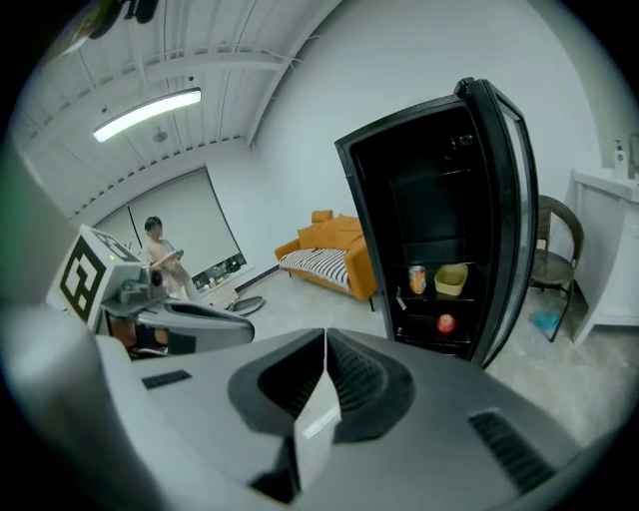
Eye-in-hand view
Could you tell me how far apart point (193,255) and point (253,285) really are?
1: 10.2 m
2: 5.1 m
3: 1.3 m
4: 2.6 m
3: 1.3 m
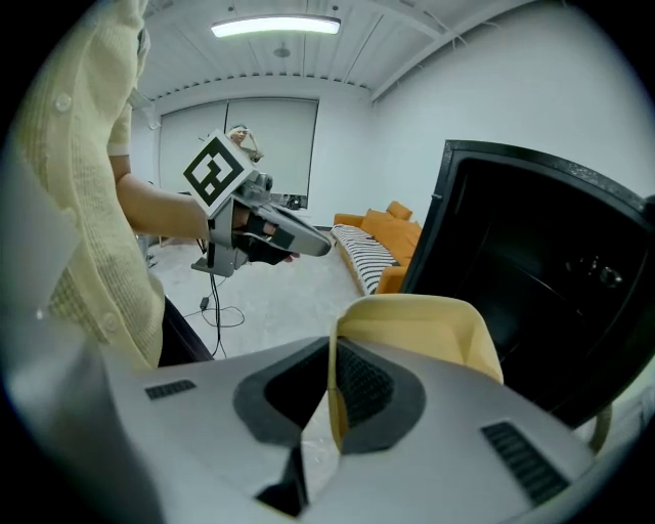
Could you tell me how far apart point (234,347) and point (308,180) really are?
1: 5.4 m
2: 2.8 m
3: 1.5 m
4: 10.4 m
2: 2.8 m
